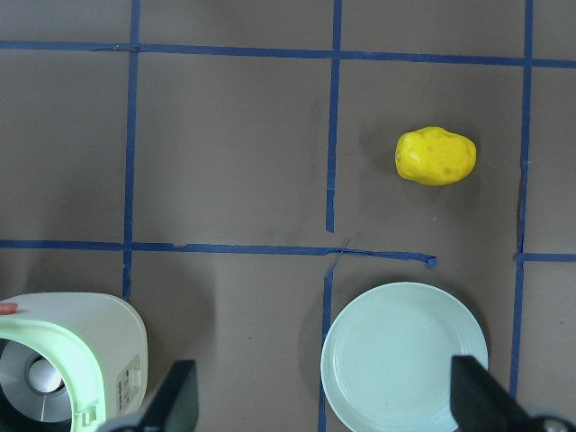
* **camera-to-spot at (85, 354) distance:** 352 millimetres.
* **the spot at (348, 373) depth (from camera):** 510 millimetres.
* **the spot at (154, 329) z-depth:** 510 millimetres.
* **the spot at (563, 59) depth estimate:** 510 millimetres.
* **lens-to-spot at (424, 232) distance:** 513 millimetres.
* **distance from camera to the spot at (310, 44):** 503 millimetres.
